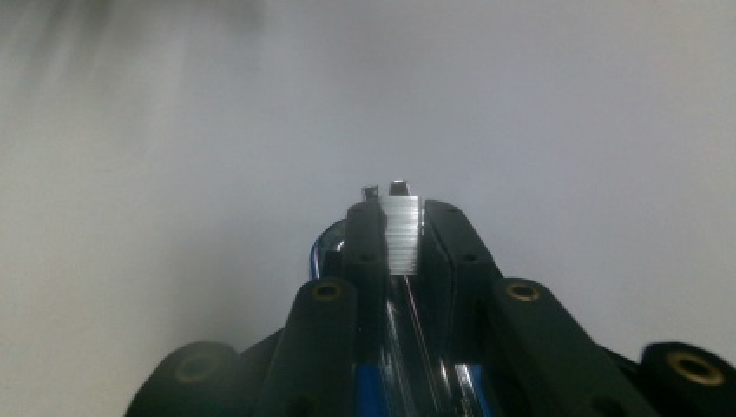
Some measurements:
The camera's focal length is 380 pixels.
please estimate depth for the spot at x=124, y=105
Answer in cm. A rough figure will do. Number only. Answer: 20
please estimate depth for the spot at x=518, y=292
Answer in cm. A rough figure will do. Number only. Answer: 7
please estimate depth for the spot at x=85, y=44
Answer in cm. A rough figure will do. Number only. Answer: 22
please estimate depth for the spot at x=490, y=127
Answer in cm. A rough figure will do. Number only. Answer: 19
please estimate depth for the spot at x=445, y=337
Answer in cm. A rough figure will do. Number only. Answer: 8
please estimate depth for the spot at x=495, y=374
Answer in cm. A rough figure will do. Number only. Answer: 7
